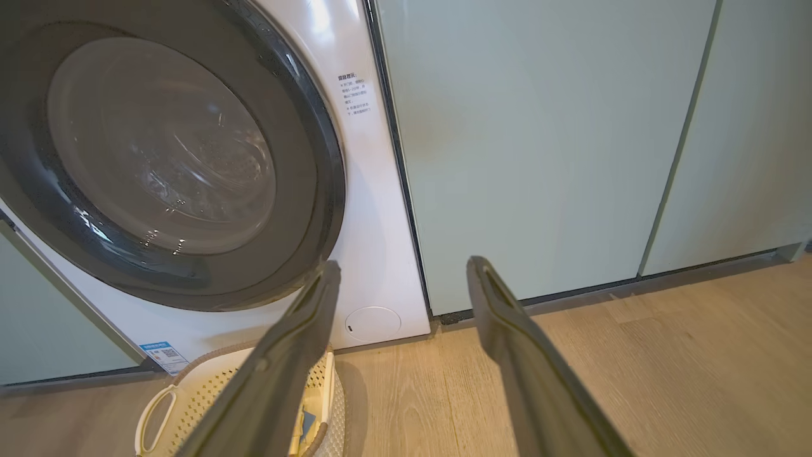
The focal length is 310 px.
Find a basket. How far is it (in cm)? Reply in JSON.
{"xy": [198, 383], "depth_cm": 54.3}
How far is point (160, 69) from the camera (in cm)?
35.1
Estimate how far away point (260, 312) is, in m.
0.57
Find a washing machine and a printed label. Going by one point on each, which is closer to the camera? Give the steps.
Washing machine: at (201, 176), depth ≈ 43.5 cm
Printed label: at (356, 94), depth ≈ 36.9 cm
Depths: 36.9 < 43.5
Closer to the camera: printed label
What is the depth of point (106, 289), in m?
0.52
